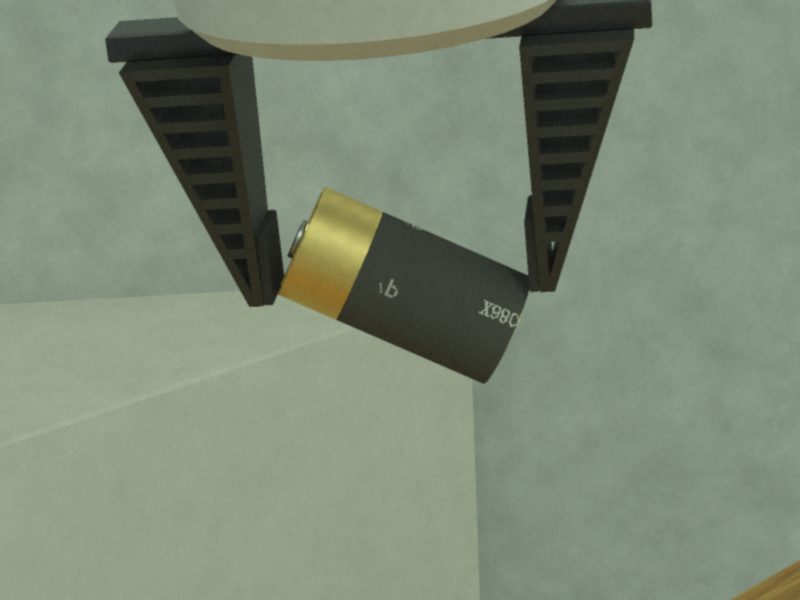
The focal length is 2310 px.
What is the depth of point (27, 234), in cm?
275.0
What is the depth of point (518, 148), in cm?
277.0
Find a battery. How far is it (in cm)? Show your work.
Pixel: (404, 285)
Edge pixels: (295, 238), (513, 332)
Size in pixels = √((513 - 295)² + (332 - 238)²) = 237 px
Physical size ≈ 5.2 cm
Distance = focal length × physical size / size in pixels = 2310 × 5.2 / 237 = 50.7 cm
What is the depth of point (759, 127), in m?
2.785
